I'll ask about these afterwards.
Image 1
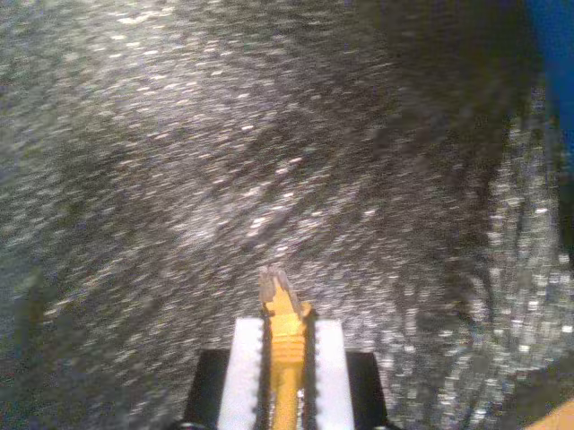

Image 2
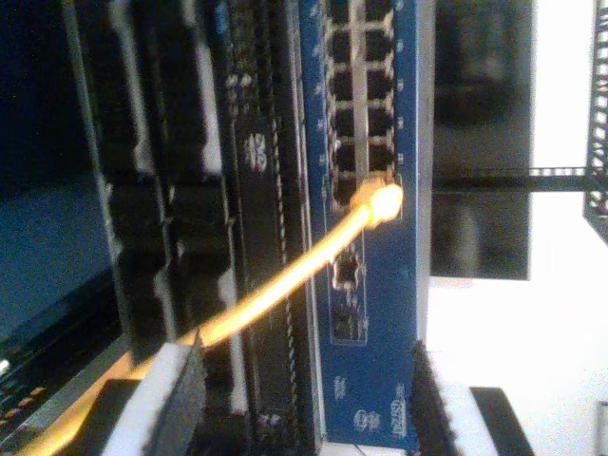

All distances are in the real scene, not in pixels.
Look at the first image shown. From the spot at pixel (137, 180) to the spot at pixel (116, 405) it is 11.2 cm.
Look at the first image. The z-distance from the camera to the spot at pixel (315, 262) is 29.1 cm.
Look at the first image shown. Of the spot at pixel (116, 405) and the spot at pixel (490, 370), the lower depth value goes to the spot at pixel (116, 405).
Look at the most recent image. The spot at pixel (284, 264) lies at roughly 23.7 cm from the camera.
